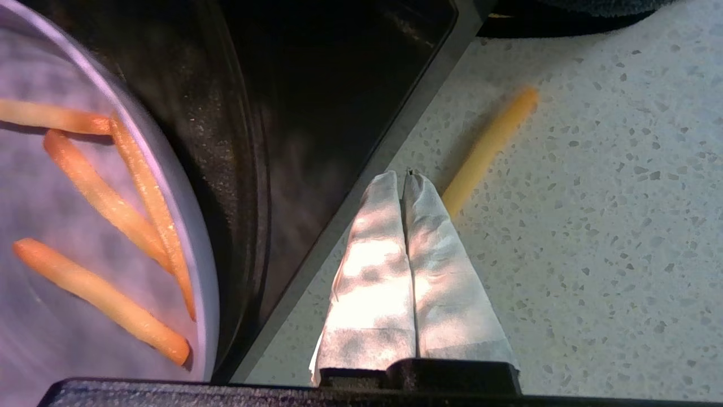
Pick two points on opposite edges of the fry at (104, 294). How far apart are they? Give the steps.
Real span ~ 1.2 cm
Opposite edges: (96, 307), (111, 285)
Span in the image = sqrt((111 - 96)**2 + (307 - 285)**2) = 27 px
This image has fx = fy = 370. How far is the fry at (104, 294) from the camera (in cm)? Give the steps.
Distance from the camera = focal length * real span / span in the image = 370 * 1.2 / 27 = 16.4 cm
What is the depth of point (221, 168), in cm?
13.8
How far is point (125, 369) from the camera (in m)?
0.174
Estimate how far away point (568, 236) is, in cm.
15.7
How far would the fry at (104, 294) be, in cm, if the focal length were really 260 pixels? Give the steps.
Distance from the camera = focal length * real span / span in the image = 260 * 1.2 / 27 = 11.6 cm
